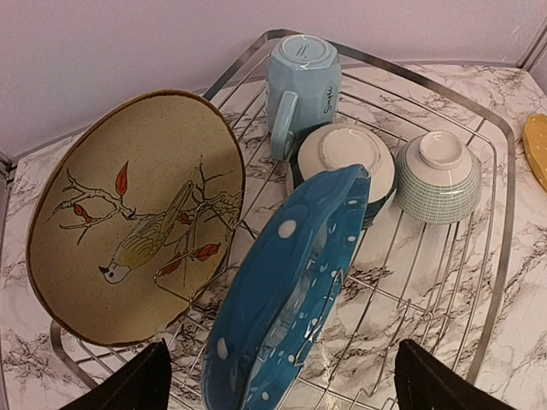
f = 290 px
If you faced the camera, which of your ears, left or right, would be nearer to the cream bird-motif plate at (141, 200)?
right
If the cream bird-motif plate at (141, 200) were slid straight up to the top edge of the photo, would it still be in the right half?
no
